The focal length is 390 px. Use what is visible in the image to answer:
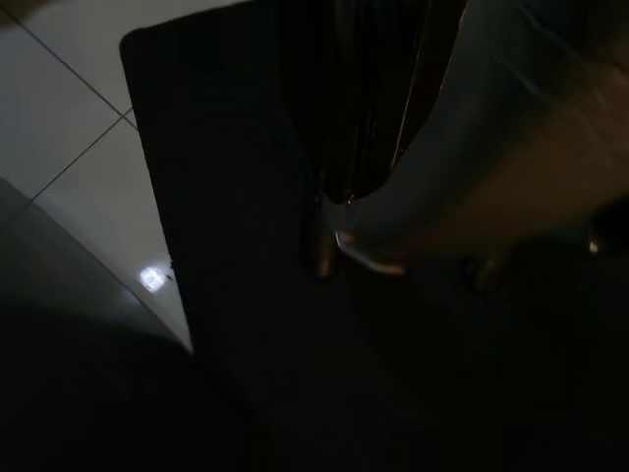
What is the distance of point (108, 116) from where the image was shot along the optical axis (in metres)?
0.772

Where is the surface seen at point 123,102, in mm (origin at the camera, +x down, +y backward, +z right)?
(-286, -785, -395)

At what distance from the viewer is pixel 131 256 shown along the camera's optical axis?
68.6 cm

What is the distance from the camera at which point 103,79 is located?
2.615 feet

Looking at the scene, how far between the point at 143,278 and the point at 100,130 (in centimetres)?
31.8

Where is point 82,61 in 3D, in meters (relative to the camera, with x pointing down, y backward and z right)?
(-0.384, -0.809, -0.496)

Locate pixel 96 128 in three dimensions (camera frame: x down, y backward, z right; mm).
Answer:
(-227, -762, -436)

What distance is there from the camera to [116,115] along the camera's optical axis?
773 millimetres

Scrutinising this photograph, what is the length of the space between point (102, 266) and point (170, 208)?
0.161 meters

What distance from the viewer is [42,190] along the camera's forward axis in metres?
0.726

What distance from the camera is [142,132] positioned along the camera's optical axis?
2.360 feet

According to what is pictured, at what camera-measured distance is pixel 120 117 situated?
77.4 cm

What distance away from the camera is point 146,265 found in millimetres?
699

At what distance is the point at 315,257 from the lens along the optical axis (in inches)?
25.55
